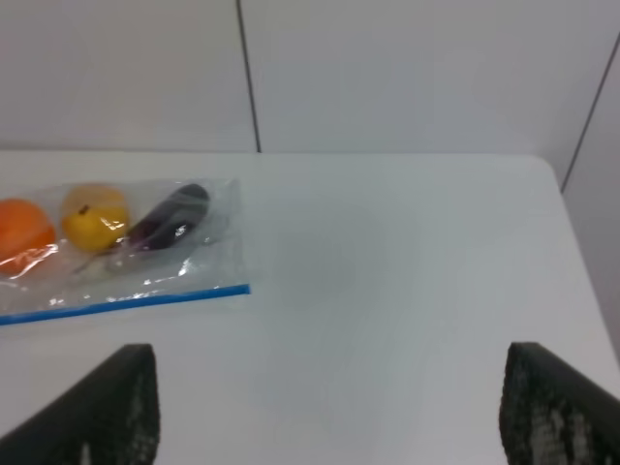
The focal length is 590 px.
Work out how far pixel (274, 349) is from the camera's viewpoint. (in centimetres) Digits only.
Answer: 55.7
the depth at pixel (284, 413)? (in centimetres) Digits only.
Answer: 51.4
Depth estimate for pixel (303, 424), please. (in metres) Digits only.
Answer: 0.507
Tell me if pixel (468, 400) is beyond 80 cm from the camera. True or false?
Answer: false
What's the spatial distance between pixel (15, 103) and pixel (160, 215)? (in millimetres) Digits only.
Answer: 226
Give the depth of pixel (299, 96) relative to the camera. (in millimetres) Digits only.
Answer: 670
